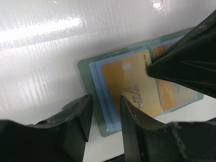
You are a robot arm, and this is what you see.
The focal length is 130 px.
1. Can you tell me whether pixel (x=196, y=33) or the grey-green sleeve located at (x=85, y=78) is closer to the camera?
Pixel (x=196, y=33)
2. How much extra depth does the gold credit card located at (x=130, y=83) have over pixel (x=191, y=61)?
About 4.3 cm
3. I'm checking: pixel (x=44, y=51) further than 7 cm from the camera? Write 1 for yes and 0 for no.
1
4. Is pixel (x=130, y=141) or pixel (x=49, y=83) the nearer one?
Pixel (x=130, y=141)
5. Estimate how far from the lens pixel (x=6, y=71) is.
About 12.6 cm
